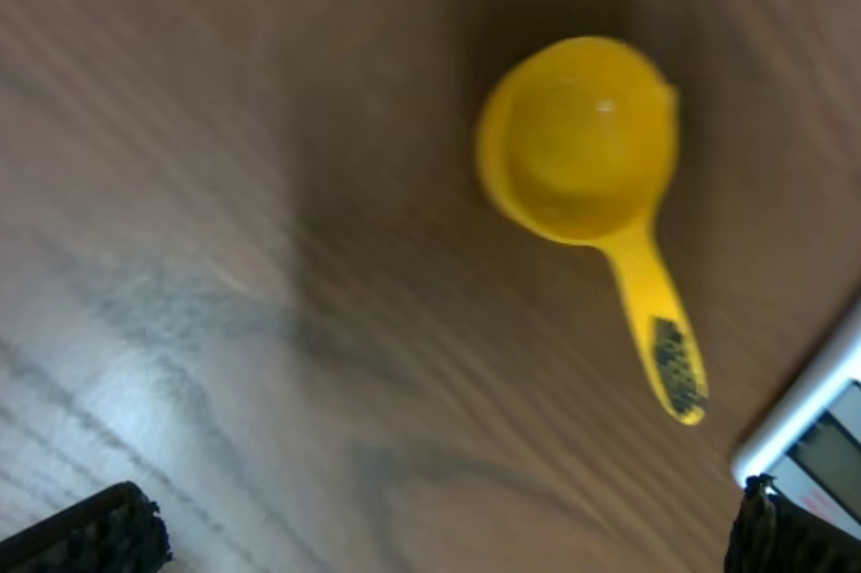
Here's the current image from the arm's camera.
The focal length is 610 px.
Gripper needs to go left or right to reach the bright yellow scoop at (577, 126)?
right

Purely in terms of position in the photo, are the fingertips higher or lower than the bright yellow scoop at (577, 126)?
Lower

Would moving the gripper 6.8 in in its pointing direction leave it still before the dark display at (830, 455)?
No

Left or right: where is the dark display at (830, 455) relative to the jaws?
right

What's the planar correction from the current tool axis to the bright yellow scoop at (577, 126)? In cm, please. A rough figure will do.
right: 4, then up: 4

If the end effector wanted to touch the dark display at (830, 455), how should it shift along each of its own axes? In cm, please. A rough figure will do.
right: 15, then down: 9, then forward: 13

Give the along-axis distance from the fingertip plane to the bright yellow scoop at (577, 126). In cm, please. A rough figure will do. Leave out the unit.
15

